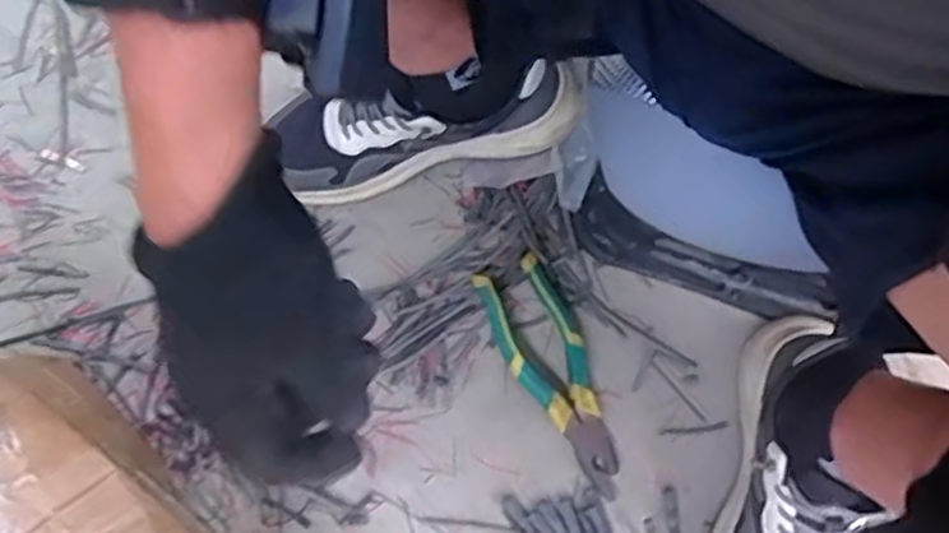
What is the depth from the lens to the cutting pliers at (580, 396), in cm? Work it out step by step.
Opposite edges: (490, 277), (597, 490)
Actual size across the line of sight ≈ 18.5 cm
Apparent size = √((597 - 490)² + (490 - 277)²) = 238 px
Focal length ≈ 830 px
Depth = focal length · actual size / apparent size = 830 · 18.5 / 238 = 64.5 cm
